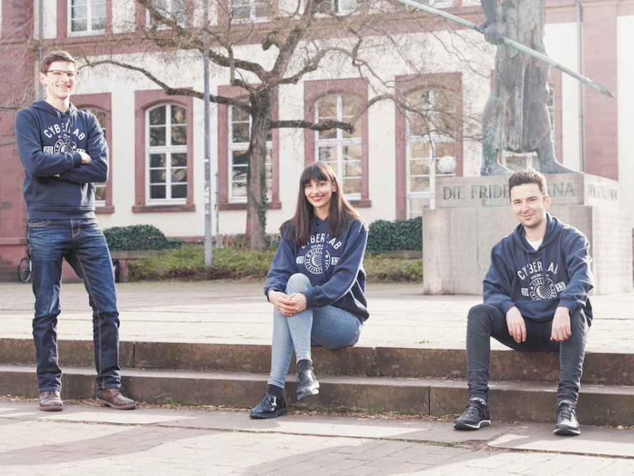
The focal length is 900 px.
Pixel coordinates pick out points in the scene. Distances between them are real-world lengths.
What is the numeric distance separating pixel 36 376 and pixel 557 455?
3310 mm

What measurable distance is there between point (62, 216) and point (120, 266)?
1622 cm

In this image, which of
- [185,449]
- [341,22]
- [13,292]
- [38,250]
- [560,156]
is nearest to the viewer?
[185,449]

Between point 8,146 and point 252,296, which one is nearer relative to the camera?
point 252,296

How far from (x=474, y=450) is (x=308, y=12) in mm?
14213

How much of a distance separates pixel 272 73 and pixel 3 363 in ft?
41.9

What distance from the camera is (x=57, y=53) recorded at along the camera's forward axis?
17.4 feet

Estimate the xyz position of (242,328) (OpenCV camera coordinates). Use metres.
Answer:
(-0.57, 0.69, 6.87)

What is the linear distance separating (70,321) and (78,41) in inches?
729

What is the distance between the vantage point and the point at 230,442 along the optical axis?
4.39 m

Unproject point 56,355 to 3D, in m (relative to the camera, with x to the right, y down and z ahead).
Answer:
(-1.57, 0.71, 5.41)

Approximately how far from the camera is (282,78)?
1784 centimetres

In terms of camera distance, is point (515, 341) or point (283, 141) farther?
point (283, 141)

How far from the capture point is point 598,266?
36.9ft

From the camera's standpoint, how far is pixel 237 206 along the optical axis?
955 inches

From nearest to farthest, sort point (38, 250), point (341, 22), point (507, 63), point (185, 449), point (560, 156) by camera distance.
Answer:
point (185, 449)
point (38, 250)
point (507, 63)
point (341, 22)
point (560, 156)

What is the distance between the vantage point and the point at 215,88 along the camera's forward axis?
24.5 meters

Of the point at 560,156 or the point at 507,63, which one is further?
the point at 560,156

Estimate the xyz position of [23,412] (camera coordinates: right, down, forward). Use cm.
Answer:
(-175, 104, 533)

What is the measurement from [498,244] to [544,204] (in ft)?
1.11

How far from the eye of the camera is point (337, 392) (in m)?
5.20

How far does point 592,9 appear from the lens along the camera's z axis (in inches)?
863

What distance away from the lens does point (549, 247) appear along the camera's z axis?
4.83 meters
